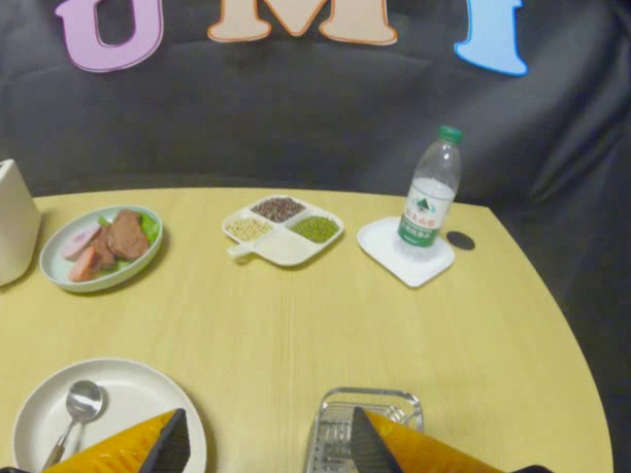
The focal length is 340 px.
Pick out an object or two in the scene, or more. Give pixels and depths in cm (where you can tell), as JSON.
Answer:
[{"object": "metal spoon", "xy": [81, 406], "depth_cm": 24.4}, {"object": "white plate", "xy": [143, 391], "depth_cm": 28.2}, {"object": "wire cutlery holder", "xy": [377, 399]}, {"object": "water bottle", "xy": [433, 192]}]

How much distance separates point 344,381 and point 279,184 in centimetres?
52.6

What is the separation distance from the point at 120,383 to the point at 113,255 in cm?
25.0

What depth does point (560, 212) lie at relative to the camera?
2.038 ft

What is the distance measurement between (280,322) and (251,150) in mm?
450

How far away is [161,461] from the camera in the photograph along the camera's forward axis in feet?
0.265

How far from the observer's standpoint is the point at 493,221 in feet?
2.087

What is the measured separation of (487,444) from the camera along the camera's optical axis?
0.268 m

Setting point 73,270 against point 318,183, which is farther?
point 318,183

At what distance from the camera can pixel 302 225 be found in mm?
554

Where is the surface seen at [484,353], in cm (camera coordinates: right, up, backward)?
(22.2, -16.0, -37.1)

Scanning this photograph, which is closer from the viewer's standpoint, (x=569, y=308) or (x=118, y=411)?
(x=118, y=411)

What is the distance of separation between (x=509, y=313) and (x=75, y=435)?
58.5cm

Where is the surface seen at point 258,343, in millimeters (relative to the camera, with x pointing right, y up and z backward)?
(-65, -141, -366)

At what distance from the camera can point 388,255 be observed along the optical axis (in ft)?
1.673

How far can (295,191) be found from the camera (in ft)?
2.224

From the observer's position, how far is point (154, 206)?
2.008 feet

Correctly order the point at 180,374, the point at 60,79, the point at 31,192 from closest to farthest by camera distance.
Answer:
1. the point at 180,374
2. the point at 60,79
3. the point at 31,192
